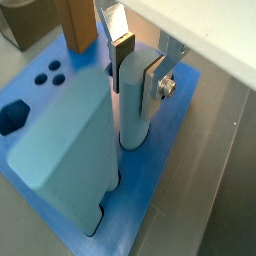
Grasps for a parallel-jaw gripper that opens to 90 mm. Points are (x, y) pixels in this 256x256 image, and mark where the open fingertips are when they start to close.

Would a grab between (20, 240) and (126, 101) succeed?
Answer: Yes

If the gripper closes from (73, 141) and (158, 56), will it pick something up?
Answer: No

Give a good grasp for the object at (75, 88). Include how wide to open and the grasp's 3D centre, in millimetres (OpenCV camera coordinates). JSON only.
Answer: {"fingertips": [[10, 225], [132, 106]], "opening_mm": 85, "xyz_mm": [-26, 12, 94]}

